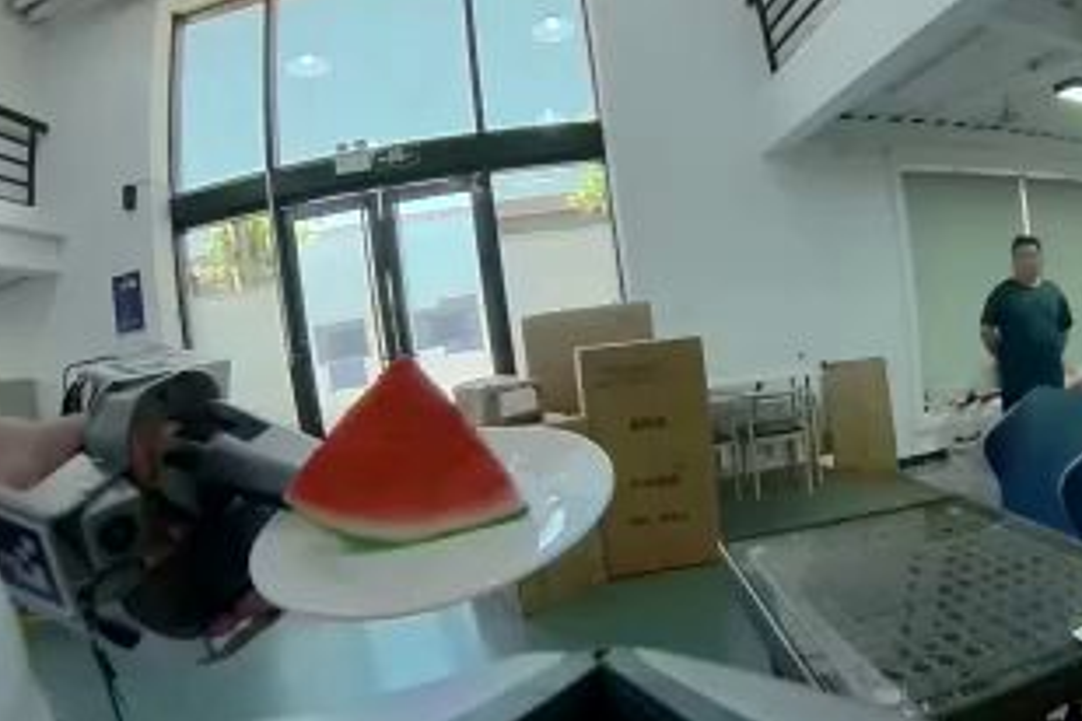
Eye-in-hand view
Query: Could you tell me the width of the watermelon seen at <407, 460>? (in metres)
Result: About 0.06 m across.
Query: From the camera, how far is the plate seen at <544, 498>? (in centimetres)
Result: I'd estimate 21 cm.
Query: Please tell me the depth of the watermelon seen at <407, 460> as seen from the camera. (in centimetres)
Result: It's 20 cm away.
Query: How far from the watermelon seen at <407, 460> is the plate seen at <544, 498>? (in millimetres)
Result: The distance is about 57 mm.
